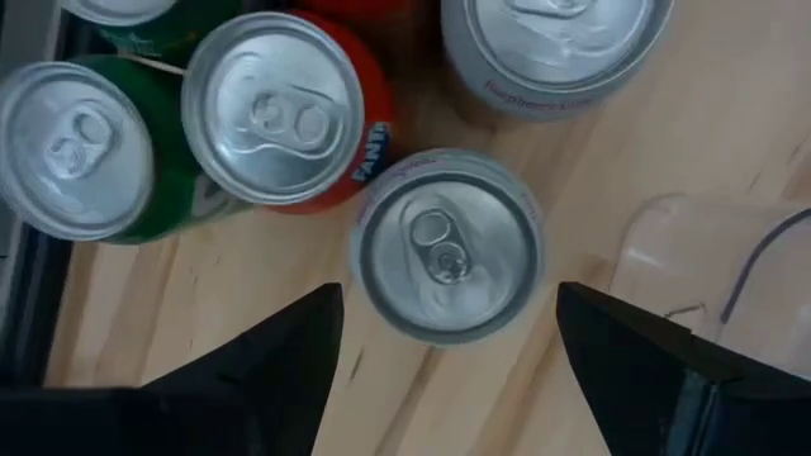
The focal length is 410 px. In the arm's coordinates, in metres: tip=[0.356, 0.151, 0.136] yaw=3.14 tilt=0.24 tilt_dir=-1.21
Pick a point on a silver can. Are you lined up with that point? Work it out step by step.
Silver can: at (446, 236)
Going straight down, the gripper lands at: (446, 288)
Gap right in the image ≈ 0.000 m
Gap up in the image ≈ 0.016 m
Image right, in the arm's axes = (cos(yaw), sin(yaw)) = (cos(3.14), sin(3.14)) = (-1.000, 0.002)
Image up, in the arm's axes = (-sin(yaw), cos(yaw)) = (-0.002, -1.000)
Move = gap right · image right + gap up · image up = 0.000 · (-1.000, 0.002) + 0.016 · (-0.002, -1.000) = (0.000, -0.016) m
Target = tip + move = (0.356, 0.151) + (0.000, -0.016) = (0.356, 0.135) m
Distance to move = √(0.000² + (-0.016)²) = 0.016 m
Lined up (within 0.02 m)? 0.016 < 0.02, so yes
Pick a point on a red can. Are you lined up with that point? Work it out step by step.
Red can: at (288, 105)
Going straight down, the gripper lands at: (446, 288)
Gap right in the image ≈ -0.046 m
Gap up in the image ≈ 0.054 m
Image right, in the arm's axes = (cos(yaw), sin(yaw)) = (cos(3.14), sin(3.14)) = (-1.000, 0.002)
Image up, in the arm's axes = (-sin(yaw), cos(yaw)) = (-0.002, -1.000)
Move = gap right · image right + gap up · image up = -0.046 · (-1.000, 0.002) + 0.054 · (-0.002, -1.000) = (0.046, -0.054) m
Target = tip + move = (0.356, 0.151) + (0.046, -0.054) = (0.402, 0.097) m
Distance to move = √(0.046² + (-0.054)²) = 0.071 m
Lined up (within 0.02 m)? 0.071 ≥ 0.02, so no
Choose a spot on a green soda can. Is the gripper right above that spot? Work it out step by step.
Green soda can: at (105, 181)
Going straight down, the gripper lands at: (446, 288)
Gap right in the image ≈ -0.107 m
Gap up in the image ≈ 0.033 m
Image right, in the arm's axes = (cos(yaw), sin(yaw)) = (cos(3.14), sin(3.14)) = (-1.000, 0.002)
Image up, in the arm's axes = (-sin(yaw), cos(yaw)) = (-0.002, -1.000)
Move = gap right · image right + gap up · image up = -0.107 · (-1.000, 0.002) + 0.033 · (-0.002, -1.000) = (0.107, -0.033) m
Target = tip + move = (0.356, 0.151) + (0.107, -0.033) = (0.463, 0.118) m
Distance to move = √(0.107² + (-0.033)²) = 0.112 m
Lined up (within 0.02 m)? 0.112 ≥ 0.02, so no
